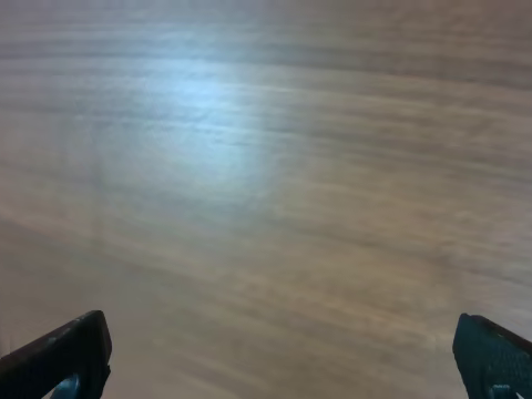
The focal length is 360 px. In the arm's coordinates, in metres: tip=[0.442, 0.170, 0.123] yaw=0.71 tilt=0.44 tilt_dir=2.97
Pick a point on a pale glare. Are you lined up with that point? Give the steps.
Pale glare: at (200, 94)
Spot straight below the gripper: (354, 236)
Gap right in the picture ≈ -0.106 m
Gap up in the picture ≈ 0.091 m
Picture right, in the arm's axes = (cos(yaw), sin(yaw)) = (cos(0.71), sin(0.71)) = (0.758, 0.652)
Picture up, in the arm's axes = (-sin(yaw), cos(yaw)) = (-0.652, 0.758)
Move = gap right × picture right + gap up × picture up = -0.106 × (0.758, 0.652) + 0.091 × (-0.652, 0.758) = (-0.140, 0.000) m
Goal = tip + move = (0.442, 0.170) + (-0.140, 0.000) = (0.302, 0.170) m
Distance to move = √((-0.140)² + 0.000²) = 0.140 m
Lined up (within 0.02 m)? 0.140 ≥ 0.02, so no
